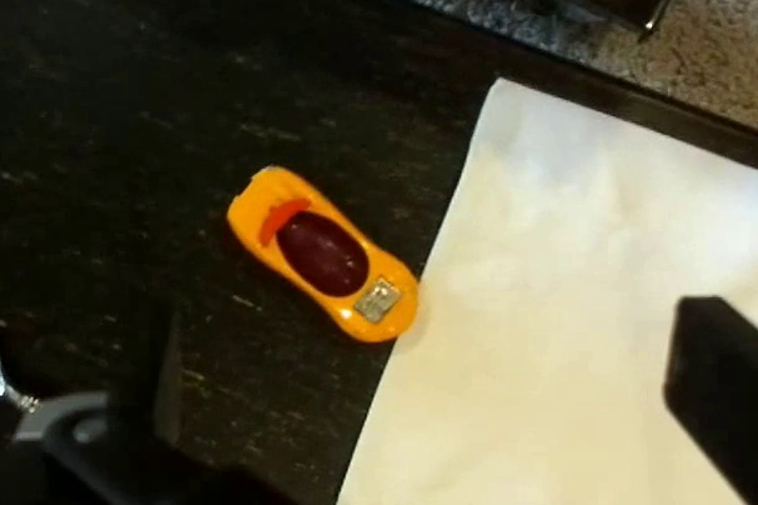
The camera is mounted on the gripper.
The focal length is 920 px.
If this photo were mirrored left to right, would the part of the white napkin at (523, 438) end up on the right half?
no
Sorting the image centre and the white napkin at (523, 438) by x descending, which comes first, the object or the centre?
the object
